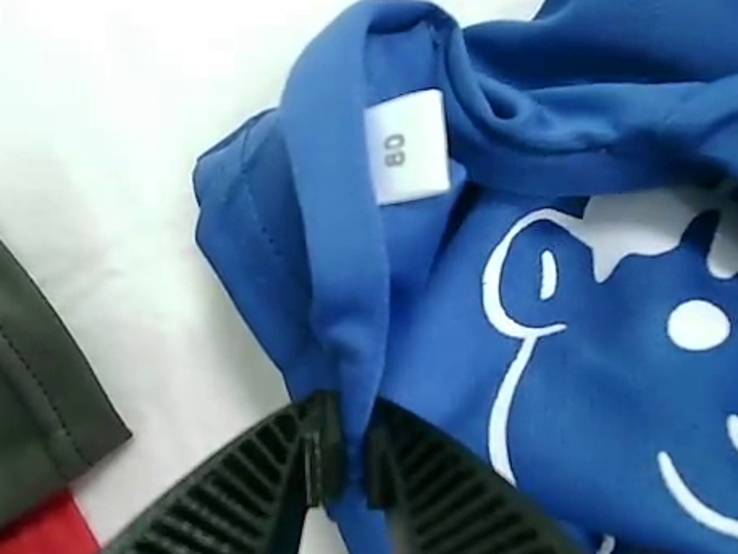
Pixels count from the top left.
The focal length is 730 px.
distance from the blue shirt seen at (599,294) to the white size tag seen at (409,146) is roughly 5 centimetres
Relative to the camera, the blue shirt seen at (599,294) sits at a depth of 15 centimetres.
From where the picture was taken, the white size tag seen at (409,146) is about 14 centimetres away.
